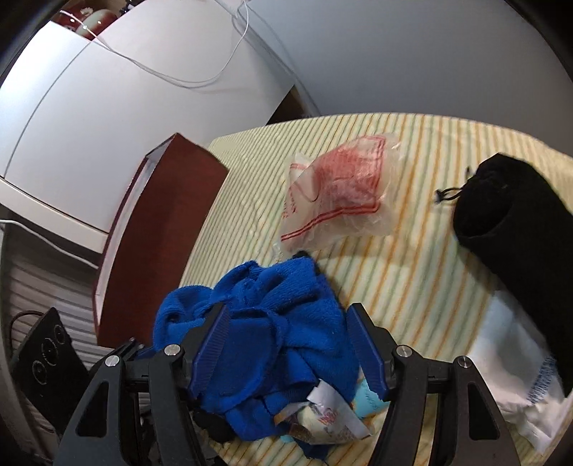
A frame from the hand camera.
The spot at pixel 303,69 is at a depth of 46.6 cm.
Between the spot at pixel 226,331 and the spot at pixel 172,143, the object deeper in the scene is the spot at pixel 172,143.
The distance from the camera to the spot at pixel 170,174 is 23.4 cm.
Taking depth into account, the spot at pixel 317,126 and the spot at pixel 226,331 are 22.0 cm apart.
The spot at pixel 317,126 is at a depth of 21.8 cm.
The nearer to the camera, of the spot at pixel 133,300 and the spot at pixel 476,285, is the spot at pixel 476,285.
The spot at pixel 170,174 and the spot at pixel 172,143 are 3.9 cm apart.
